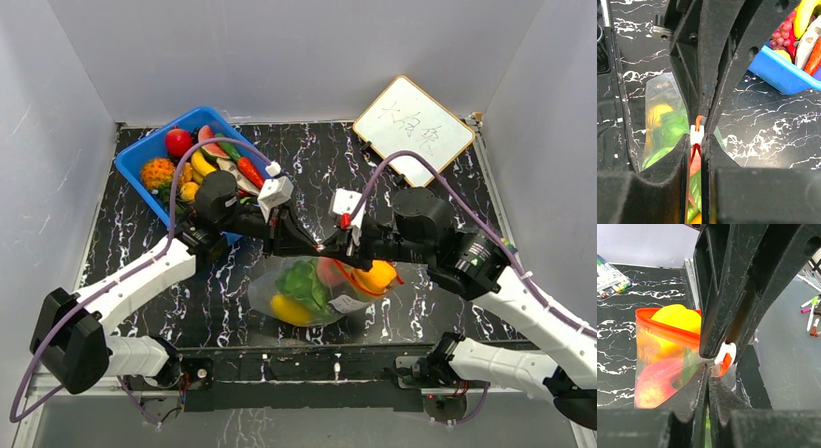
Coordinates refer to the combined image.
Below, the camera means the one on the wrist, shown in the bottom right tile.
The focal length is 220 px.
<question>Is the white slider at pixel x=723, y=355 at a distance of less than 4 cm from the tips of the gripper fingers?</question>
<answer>Yes.</answer>
